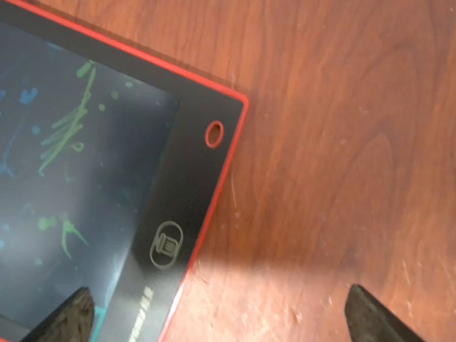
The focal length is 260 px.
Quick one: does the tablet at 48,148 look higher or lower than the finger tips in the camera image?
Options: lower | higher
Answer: higher
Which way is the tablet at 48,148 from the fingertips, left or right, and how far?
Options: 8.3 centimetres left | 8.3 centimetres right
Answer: 8.3 centimetres left
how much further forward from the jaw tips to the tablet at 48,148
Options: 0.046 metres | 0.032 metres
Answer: 0.046 metres
